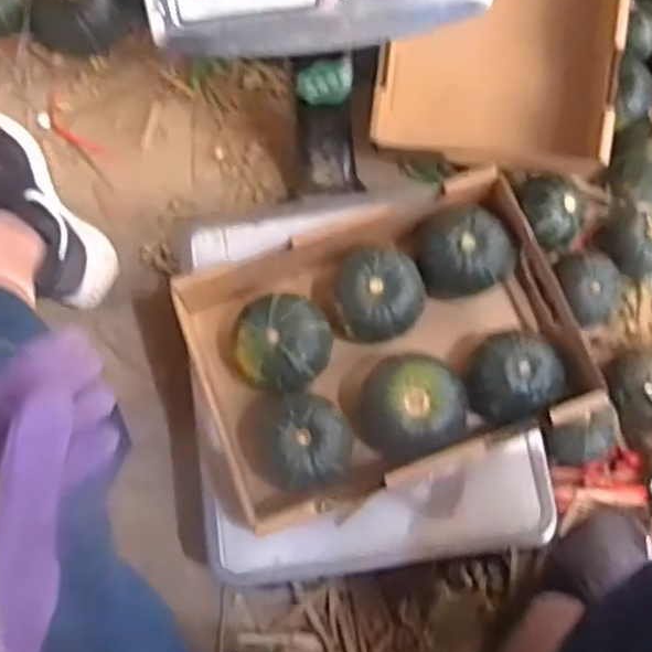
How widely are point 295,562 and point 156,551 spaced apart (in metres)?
0.150

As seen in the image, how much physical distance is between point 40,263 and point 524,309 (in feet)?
1.460

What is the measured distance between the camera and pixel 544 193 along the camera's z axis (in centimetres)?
77.3

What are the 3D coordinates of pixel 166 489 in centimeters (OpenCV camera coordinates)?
(-15.3, 15.6, 76.7)

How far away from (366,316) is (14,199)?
36.1cm

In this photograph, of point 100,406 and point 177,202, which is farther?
point 177,202

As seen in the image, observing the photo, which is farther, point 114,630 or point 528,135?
point 528,135

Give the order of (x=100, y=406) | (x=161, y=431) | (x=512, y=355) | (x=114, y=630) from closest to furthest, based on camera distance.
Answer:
(x=100, y=406) → (x=114, y=630) → (x=512, y=355) → (x=161, y=431)

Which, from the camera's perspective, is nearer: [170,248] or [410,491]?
[410,491]

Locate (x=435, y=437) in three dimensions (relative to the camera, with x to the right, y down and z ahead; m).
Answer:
(0.087, 0.089, 0.638)

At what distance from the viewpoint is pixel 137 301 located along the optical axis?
81.2 cm

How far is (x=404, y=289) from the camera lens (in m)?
0.672

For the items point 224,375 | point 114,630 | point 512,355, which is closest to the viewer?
point 114,630

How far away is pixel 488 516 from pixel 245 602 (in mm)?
238

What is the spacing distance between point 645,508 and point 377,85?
1.522 ft

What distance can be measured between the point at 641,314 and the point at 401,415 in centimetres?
31.7

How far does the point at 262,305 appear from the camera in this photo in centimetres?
66.4

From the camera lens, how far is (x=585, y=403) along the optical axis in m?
0.633

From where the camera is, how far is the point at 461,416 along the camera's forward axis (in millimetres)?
648

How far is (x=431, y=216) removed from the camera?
0.690 meters

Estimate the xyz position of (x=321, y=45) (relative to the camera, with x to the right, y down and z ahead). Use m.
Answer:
(-0.003, -0.199, 0.569)

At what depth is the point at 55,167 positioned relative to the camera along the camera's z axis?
2.813 feet

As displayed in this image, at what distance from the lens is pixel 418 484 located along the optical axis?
0.667m
